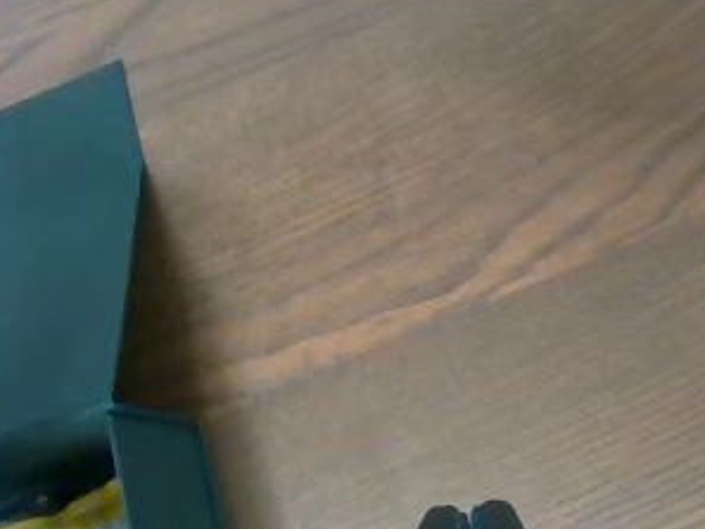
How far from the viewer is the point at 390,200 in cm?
43.5

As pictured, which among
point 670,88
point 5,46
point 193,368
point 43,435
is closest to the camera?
point 43,435

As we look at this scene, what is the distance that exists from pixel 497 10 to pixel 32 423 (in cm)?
33.1

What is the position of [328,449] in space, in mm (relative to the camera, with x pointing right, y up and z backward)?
(-11, -97, -406)

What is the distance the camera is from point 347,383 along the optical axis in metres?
0.41

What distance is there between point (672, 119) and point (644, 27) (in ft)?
0.20

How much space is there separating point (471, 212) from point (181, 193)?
0.18 meters

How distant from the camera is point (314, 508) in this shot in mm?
400

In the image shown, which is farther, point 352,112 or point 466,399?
point 352,112

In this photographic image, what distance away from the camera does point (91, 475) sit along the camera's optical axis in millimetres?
425

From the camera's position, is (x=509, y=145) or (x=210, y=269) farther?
(x=210, y=269)

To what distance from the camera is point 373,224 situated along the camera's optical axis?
0.43 m

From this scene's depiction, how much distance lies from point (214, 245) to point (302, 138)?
0.08 meters

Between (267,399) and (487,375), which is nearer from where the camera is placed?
(487,375)

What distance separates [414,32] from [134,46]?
0.19 metres

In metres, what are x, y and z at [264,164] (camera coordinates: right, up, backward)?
(-0.050, 0.058, -0.467)

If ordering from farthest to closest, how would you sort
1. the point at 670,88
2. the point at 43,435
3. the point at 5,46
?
the point at 5,46
the point at 670,88
the point at 43,435

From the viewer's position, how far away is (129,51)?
0.52 meters

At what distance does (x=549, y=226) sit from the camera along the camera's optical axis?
1.321ft

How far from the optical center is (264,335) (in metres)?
0.44

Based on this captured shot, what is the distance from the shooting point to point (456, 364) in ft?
1.30

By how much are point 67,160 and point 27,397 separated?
0.582ft

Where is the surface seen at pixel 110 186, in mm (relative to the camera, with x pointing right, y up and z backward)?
(-144, 47, -492)
